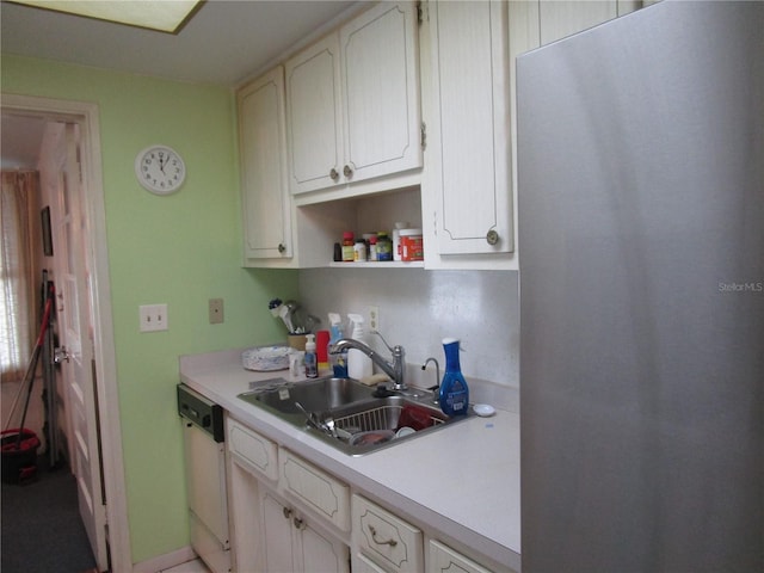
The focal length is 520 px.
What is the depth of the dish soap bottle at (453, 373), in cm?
156.6
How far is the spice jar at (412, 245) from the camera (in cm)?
166.0
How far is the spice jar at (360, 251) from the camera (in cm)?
193.6
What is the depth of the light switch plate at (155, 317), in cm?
225.0
